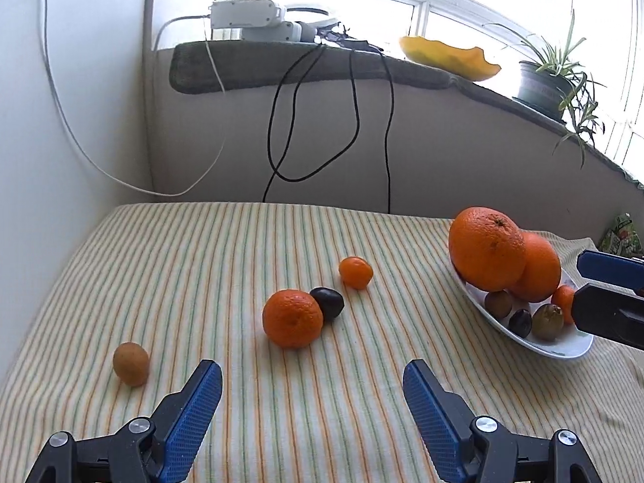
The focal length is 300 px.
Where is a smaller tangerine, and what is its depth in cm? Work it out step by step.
Location: (355, 272)
Edges: (339, 263), (369, 282)
Apparent span = √((369 - 339)² + (282 - 263)²) = 36 px
Actual span ≈ 2.9 cm
Distance from the camera = focal length · actual span / apparent span = 300 · 2.9 / 36 = 24.2 cm
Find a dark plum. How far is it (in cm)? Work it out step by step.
Location: (327, 303)
Edges: (321, 287), (337, 316)
Apparent span = √((337 - 321)² + (316 - 287)²) = 33 px
Actual span ≈ 2.4 cm
Distance from the camera = focal length · actual span / apparent span = 300 · 2.4 / 33 = 21.8 cm
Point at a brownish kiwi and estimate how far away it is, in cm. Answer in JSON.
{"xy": [131, 364], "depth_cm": 15.6}
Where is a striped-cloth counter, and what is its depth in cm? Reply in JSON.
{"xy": [270, 450], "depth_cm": 14.7}
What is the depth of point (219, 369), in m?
0.110
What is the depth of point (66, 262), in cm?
23.1
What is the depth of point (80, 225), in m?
0.253
